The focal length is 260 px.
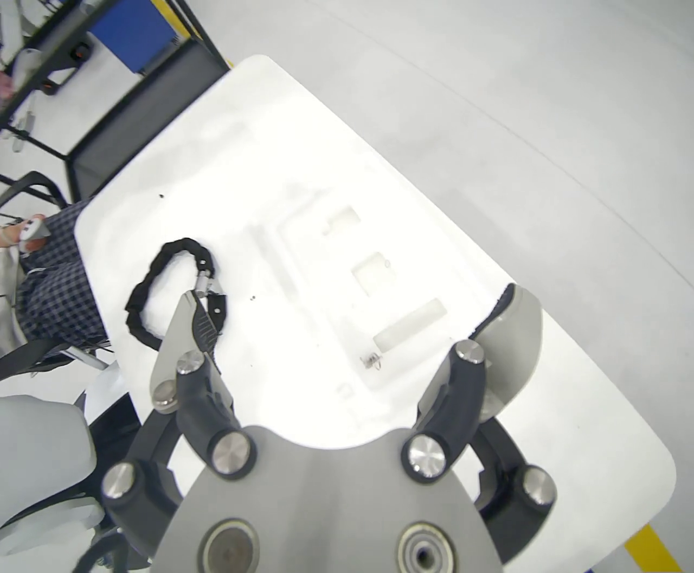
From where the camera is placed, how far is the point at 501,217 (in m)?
0.929

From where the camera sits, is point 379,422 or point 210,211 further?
point 210,211

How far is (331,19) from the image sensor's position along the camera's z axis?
139.5 cm

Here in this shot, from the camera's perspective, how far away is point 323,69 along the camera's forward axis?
132.1cm

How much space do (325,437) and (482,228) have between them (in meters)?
0.900

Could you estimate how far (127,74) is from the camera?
1727 mm

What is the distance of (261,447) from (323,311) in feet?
1.089

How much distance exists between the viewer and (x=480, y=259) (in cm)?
31.7

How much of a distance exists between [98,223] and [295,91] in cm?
51.6

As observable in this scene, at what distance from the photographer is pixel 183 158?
0.530m

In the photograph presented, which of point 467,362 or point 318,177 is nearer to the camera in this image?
point 467,362

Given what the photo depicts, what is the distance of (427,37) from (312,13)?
29.61 inches

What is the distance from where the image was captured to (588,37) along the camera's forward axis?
98.1cm

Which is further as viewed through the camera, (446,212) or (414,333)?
(446,212)

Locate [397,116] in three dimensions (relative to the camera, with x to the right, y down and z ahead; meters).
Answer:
(0.270, -0.720, 1.141)

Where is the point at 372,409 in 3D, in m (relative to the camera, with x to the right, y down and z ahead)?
(0.047, 0.179, 0.345)

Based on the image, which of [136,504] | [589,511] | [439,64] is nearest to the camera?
[136,504]

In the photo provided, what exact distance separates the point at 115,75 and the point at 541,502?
2885 millimetres

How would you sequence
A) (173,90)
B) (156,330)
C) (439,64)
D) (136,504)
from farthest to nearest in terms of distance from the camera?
1. (439,64)
2. (173,90)
3. (156,330)
4. (136,504)

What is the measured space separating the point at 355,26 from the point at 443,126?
33.33 inches

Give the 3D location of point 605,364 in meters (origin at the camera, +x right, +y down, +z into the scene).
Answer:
(0.847, 0.276, 0.742)

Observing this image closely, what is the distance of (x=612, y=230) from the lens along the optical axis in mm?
817

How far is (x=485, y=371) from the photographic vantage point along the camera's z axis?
3.02 inches
